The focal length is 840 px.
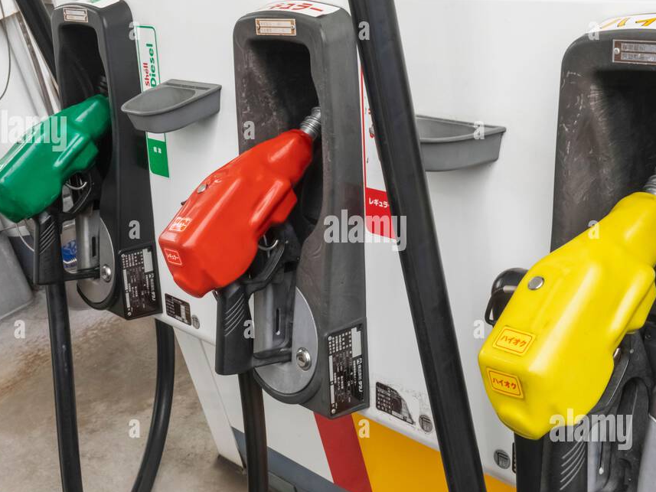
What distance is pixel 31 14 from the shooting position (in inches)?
61.3

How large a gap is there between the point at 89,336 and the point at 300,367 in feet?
7.49

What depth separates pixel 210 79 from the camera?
1.34 metres

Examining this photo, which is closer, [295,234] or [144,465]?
[295,234]

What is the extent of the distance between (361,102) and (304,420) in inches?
38.5

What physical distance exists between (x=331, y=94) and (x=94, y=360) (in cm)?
229

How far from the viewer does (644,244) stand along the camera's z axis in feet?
2.45

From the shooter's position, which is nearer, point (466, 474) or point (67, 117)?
point (466, 474)

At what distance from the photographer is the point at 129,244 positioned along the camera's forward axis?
1554 millimetres

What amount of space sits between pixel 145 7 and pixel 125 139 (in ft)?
0.76

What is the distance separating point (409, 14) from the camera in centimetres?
100

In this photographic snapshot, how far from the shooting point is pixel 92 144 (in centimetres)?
149

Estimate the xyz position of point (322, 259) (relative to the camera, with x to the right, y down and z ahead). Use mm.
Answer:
(-7, 18, 1110)

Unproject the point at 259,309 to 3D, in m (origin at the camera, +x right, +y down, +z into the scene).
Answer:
(-0.09, 0.09, 1.17)

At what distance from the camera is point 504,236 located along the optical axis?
0.98 metres

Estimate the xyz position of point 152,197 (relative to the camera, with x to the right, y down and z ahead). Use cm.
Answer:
(-32, -9, 156)

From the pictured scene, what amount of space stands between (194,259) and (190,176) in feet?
1.53

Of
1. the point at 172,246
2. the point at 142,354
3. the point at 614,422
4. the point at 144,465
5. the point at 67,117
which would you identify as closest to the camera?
the point at 614,422

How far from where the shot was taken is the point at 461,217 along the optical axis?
1.03 m

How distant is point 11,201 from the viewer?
1408 mm

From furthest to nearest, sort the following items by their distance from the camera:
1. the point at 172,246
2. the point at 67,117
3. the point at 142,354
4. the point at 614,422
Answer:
the point at 142,354
the point at 67,117
the point at 172,246
the point at 614,422

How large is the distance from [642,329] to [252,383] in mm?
605

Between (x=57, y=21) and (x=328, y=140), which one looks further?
(x=57, y=21)
